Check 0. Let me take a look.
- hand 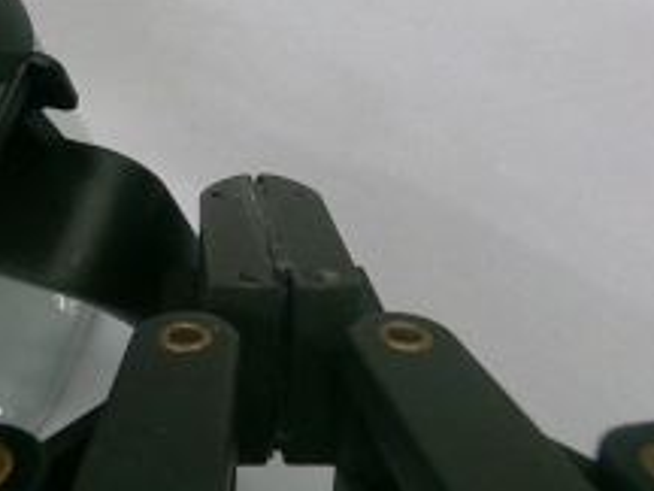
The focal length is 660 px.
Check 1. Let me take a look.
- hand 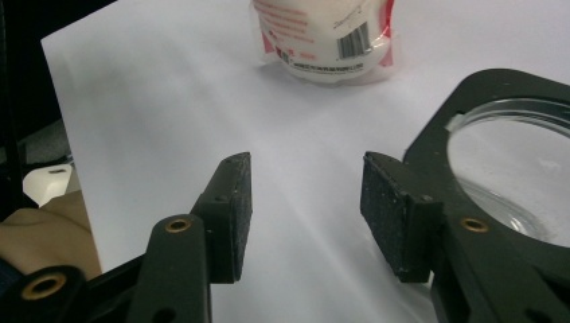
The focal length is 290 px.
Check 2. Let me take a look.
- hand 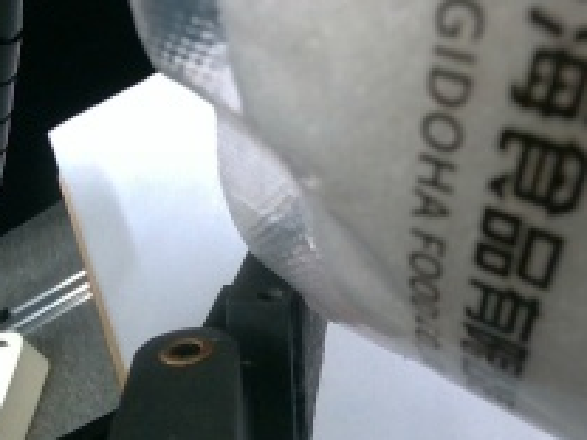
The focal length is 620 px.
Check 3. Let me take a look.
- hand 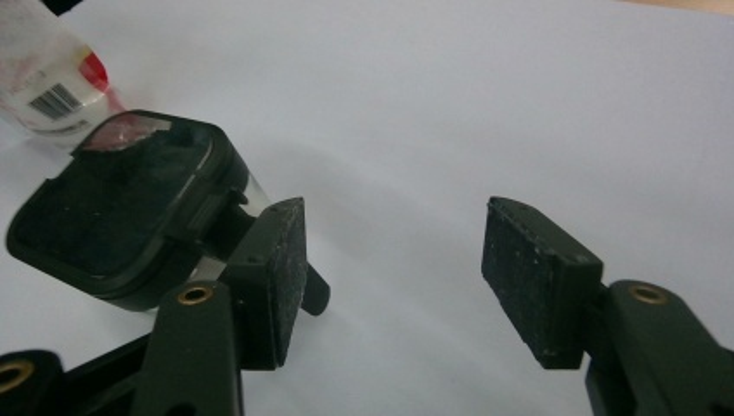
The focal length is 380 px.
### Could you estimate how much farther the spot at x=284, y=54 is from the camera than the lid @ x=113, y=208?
Approximately 18.5 cm.

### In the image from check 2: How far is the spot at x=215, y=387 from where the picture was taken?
Approximately 7.0 cm.

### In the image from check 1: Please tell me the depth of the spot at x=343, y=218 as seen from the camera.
Approximately 18.1 cm.

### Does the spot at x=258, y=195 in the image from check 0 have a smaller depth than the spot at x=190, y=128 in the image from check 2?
Yep.

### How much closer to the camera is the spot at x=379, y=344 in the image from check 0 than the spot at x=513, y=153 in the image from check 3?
14.3 cm.

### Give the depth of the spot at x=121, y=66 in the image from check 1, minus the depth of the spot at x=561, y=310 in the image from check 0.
16.9 cm.

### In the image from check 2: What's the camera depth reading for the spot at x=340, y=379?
Approximately 22.8 cm.

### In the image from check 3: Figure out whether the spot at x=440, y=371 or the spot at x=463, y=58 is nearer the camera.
The spot at x=440, y=371.

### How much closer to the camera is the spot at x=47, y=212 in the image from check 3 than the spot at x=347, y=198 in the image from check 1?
4.5 cm.

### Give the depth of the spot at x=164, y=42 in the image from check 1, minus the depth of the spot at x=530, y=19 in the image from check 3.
4.7 cm.

